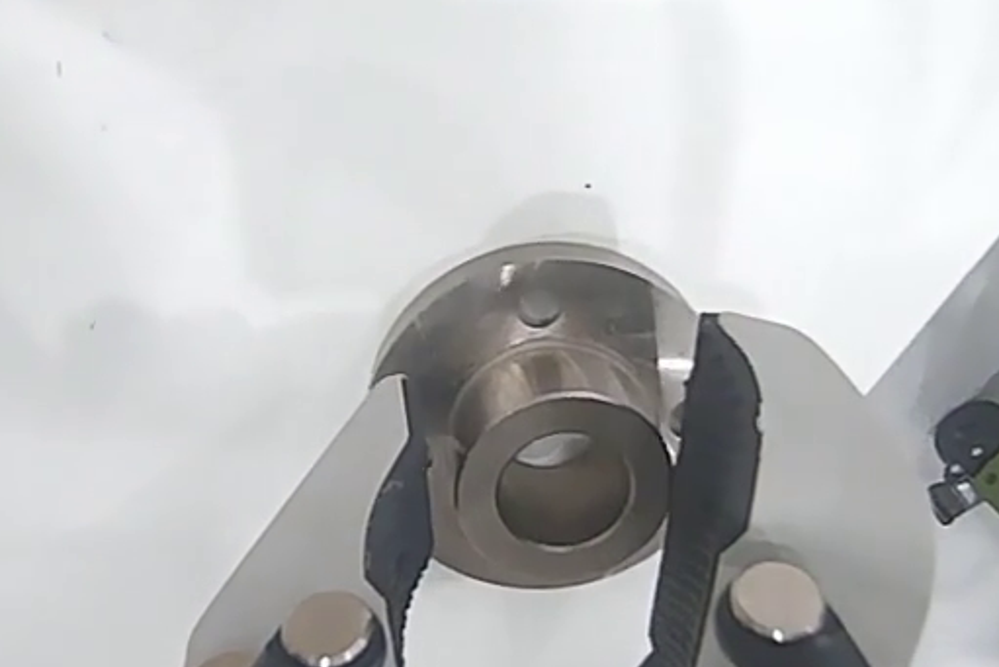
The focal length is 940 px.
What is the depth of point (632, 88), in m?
0.126
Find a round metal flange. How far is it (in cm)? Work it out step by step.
Pixel: (546, 360)
Opposite edges: (497, 581), (553, 243)
Span in pixels = √((553 - 497)² + (581 - 243)²) = 343 px
True span ≈ 4.7 cm
Depth = focal length · true span / span in pixels = 940 · 4.7 / 343 = 12.9 cm
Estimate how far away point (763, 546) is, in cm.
9.5
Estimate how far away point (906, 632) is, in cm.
9.3
